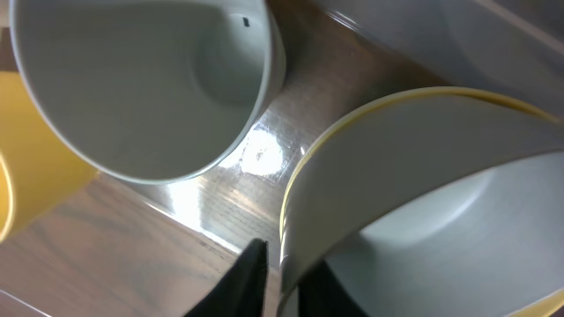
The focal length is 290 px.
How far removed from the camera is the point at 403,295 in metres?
0.15

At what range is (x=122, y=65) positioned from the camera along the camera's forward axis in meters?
0.11

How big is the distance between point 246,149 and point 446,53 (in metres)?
0.12

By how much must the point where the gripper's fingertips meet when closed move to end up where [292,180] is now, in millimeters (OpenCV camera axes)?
(8, -21, 76)

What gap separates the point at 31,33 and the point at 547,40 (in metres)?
0.21

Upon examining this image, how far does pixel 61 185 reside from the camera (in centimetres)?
12.2

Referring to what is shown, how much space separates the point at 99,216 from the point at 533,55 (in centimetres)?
28.4

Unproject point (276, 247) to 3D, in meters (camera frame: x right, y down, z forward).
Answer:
(-0.002, 0.062, 0.195)

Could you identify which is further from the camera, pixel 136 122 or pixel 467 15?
pixel 467 15

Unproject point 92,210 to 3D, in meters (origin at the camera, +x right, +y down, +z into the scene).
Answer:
(-0.139, 0.040, 0.210)

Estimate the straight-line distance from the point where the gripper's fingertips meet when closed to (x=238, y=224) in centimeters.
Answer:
10.4

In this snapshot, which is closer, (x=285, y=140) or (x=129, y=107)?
(x=129, y=107)

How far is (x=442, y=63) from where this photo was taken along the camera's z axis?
14.5 centimetres

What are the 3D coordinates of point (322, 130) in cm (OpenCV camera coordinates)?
(2.5, -1.5, 16.5)

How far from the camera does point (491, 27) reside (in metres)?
0.14

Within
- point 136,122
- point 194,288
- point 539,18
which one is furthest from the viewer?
point 194,288

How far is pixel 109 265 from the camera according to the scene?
0.739 ft

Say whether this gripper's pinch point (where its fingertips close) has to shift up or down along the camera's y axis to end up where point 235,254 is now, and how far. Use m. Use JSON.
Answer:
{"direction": "down", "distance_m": 0.034}

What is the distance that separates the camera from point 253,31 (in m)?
0.15

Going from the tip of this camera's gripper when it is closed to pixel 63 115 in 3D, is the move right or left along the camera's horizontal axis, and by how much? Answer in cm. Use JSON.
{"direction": "left", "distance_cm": 6.7}

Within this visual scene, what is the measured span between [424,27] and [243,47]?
0.09 meters

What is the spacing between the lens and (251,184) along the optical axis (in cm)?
18.3

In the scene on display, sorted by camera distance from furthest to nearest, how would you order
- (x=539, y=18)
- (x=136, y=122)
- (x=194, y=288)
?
1. (x=194, y=288)
2. (x=539, y=18)
3. (x=136, y=122)

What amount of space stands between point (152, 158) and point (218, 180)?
0.09 metres

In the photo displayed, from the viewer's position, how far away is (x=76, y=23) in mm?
90

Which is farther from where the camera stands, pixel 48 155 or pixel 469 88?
pixel 469 88

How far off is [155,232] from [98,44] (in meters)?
0.15
